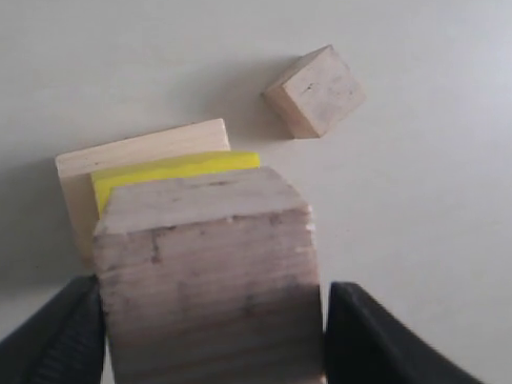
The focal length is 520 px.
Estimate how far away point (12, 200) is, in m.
0.30
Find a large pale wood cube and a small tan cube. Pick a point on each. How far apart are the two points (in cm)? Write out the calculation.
Large pale wood cube: at (207, 268), depth ≈ 10.6 cm
Small tan cube: at (316, 92), depth ≈ 29.9 cm
Gap in the image plane ≈ 9.1 cm
Depth gap = 29.9 - 10.6 = 19.3 cm
Straight-line distance = √(gap in the image plane² + depth gap²) = √(9.1² + 19.3²) = 21.3 cm
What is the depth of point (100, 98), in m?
0.31
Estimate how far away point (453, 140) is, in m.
0.37
